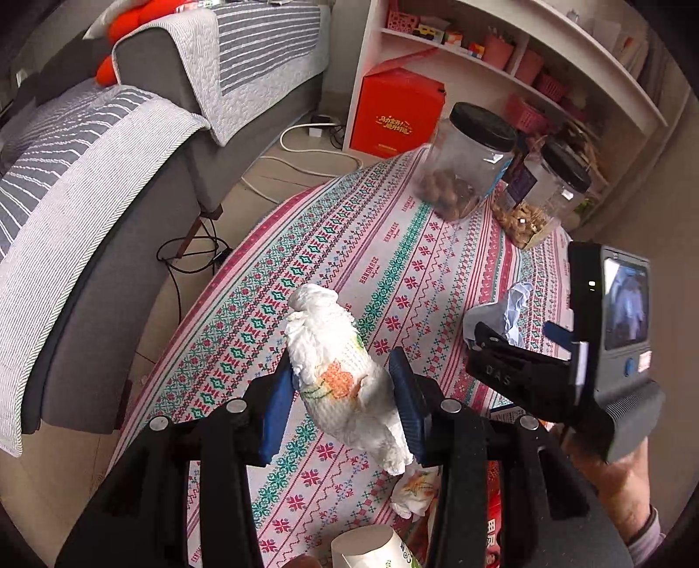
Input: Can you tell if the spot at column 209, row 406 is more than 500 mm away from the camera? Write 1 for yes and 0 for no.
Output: 0
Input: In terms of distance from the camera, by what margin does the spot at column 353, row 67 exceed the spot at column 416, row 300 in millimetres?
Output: Around 547 mm, I think.
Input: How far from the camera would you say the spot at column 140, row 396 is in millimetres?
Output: Roughly 197 mm from the viewpoint.
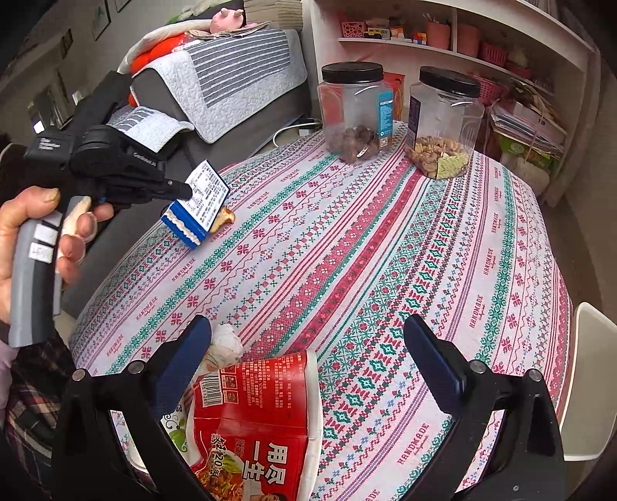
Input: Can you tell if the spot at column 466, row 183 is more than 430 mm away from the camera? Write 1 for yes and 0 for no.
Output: 0
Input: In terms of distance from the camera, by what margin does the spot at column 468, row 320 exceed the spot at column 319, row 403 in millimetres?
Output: Around 53 mm, I think.
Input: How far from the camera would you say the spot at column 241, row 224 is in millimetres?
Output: Roughly 310 mm from the viewpoint.
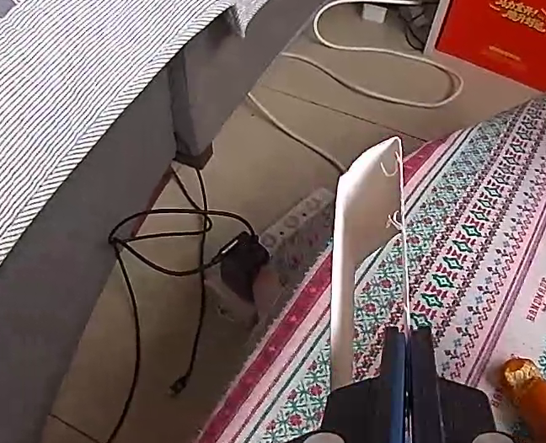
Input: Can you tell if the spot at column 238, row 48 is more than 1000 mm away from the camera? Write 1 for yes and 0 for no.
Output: 0
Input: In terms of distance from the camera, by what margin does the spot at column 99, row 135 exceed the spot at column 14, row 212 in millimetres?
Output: Around 52 mm, I think.
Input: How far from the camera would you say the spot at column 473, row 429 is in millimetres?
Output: Roughly 81 mm from the viewpoint.
